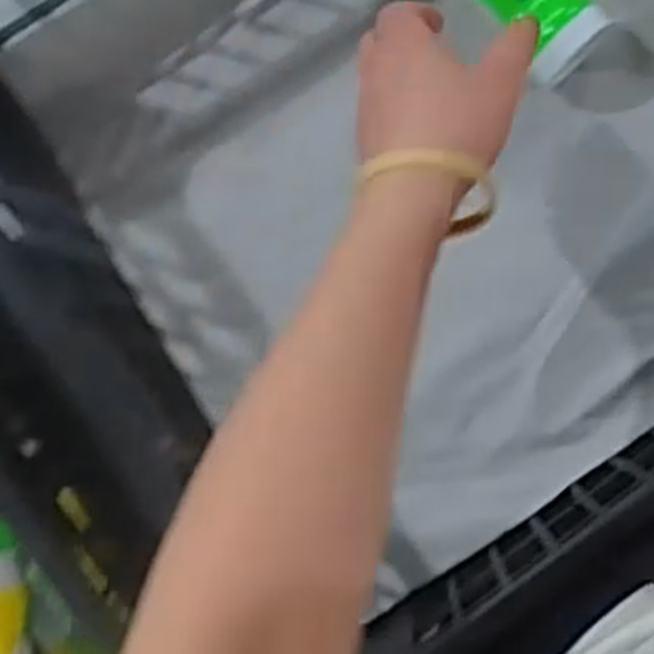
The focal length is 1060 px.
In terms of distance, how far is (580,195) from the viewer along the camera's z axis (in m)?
0.617

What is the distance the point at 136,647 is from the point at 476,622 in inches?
7.94

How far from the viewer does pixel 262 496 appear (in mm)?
352

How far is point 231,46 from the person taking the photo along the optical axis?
2.091 feet

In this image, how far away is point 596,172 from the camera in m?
0.615

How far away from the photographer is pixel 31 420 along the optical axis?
607 mm

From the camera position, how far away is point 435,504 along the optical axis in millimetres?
611

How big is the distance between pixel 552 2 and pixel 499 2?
0.031m

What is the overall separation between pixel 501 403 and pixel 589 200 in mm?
133

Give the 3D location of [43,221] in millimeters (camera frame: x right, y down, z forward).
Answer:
(-159, -61, 627)

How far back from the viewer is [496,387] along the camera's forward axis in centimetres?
61.1

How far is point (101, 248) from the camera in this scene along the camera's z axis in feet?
2.074

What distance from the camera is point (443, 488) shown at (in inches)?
24.04

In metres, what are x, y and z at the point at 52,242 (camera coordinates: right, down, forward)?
(-0.153, -0.048, 0.622)

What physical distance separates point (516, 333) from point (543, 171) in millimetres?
99

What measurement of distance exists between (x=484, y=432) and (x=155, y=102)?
0.896 feet

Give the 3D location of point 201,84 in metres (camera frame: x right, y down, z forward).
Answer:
(-0.073, -0.144, 0.635)

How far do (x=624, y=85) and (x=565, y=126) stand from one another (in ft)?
0.165
